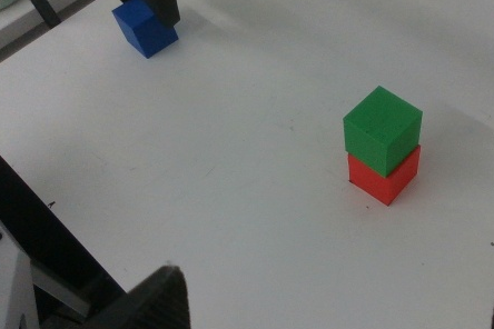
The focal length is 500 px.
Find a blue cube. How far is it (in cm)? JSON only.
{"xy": [150, 37], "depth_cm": 62.8}
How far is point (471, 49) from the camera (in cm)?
60.8
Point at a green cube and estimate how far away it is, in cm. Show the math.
Pixel: (383, 122)
Endpoints: (360, 159), (402, 100)
Size in pixels = √((402 - 360)² + (159 - 100)²) = 72 px
True size ≈ 6.5 cm
Distance = focal length · true size / size in pixels = 500 · 6.5 / 72 = 45.1 cm
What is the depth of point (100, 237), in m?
0.507
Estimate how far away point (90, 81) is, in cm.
63.0
